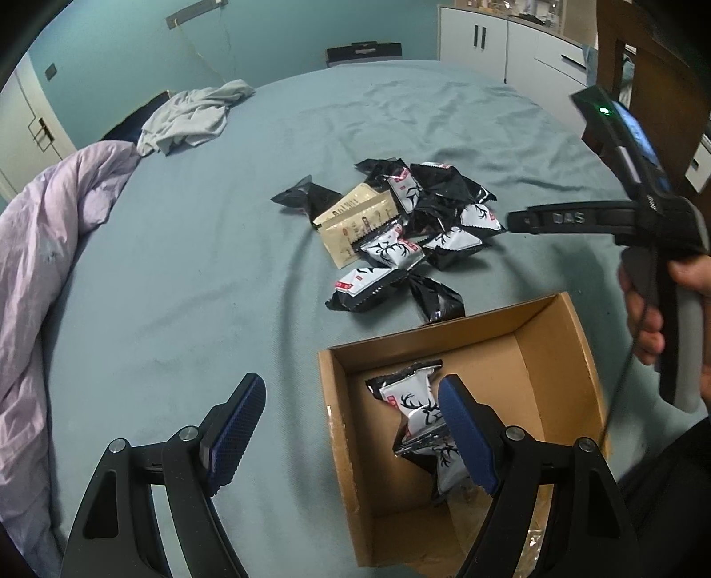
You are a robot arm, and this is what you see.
- Estimate the distance from the camera to the spot at (477, 231). Use m. No need to be exact.
- Approx. 0.23 meters
- From the spot at (245, 123), how far is the grey garment near (191, 115)? Use m. No need to be exact.
- Approx. 0.15 meters
- Estimate how far from the lens the grey garment near (191, 115) is. Use m. No need to be exact.
- Approx. 0.44 meters
- Depth of the blue-green bed sheet near (200, 275) from the viewer? Use m. No need to be exact.
- Approx. 0.28 meters
- Quick one: depth of the open cardboard box near (555, 324)? Use m. No need to be exact.
- Approx. 0.16 meters
- Is the spot at (477, 157) or the spot at (181, 153) the nearer one?
- The spot at (477, 157)
- Say the depth of the spot at (245, 123). Use m. No need to be exact.
- Approx. 0.45 meters
- what depth is the spot at (196, 423) at
Use m. No need to be exact.
- Approx. 0.20 meters
